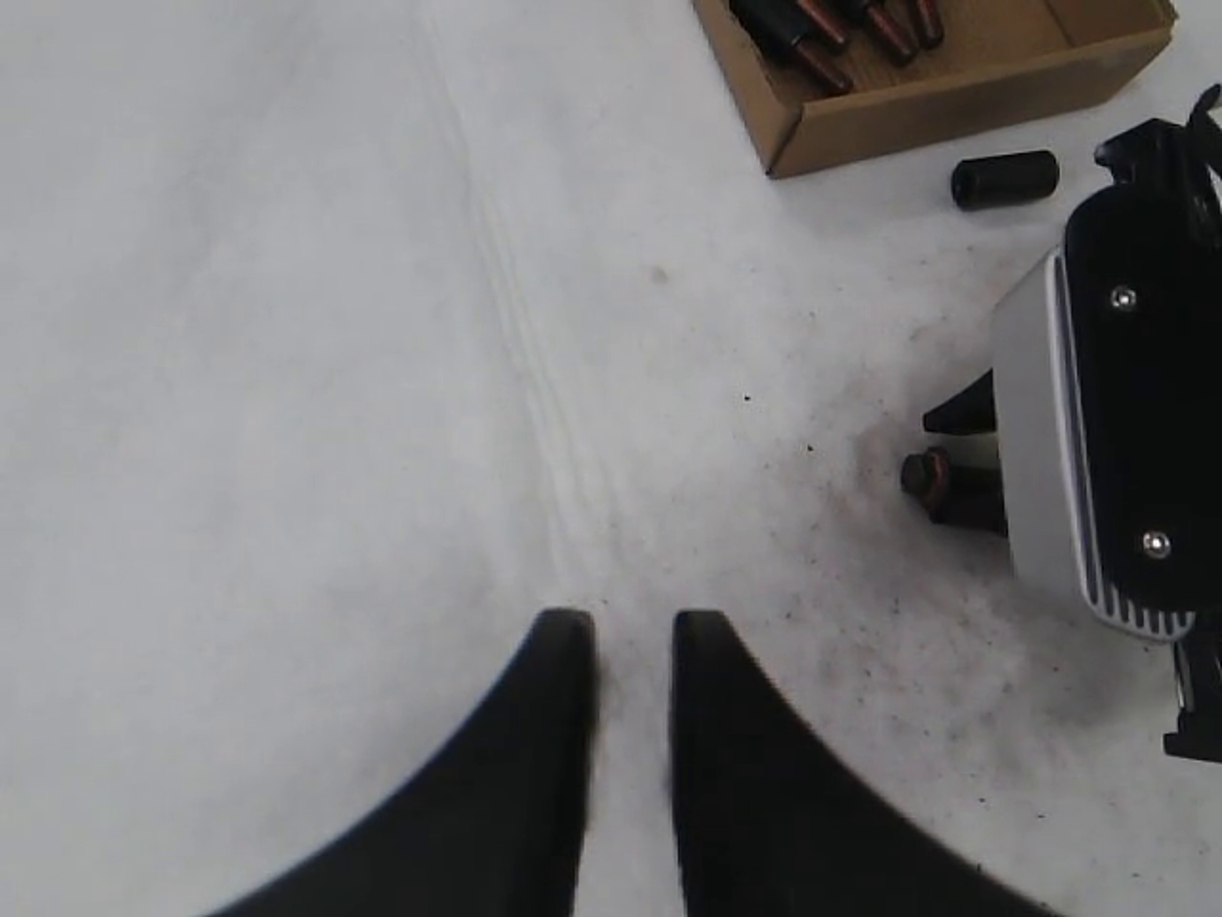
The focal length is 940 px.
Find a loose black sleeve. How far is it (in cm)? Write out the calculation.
Position in the image: (1007, 176)
Edges: (952, 187), (1058, 173)
Size in the image = √((1058 − 952)² + (187 − 173)²) = 107 px
Actual size ≈ 3.8 cm
Distance from the camera = focal length × actual size ÷ size in the image = 940 × 3.8 ÷ 107 = 33.4 cm
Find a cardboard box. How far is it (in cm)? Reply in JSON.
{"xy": [955, 106], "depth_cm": 34.6}
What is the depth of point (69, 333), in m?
0.303
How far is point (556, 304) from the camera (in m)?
0.325
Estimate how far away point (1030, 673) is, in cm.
29.8
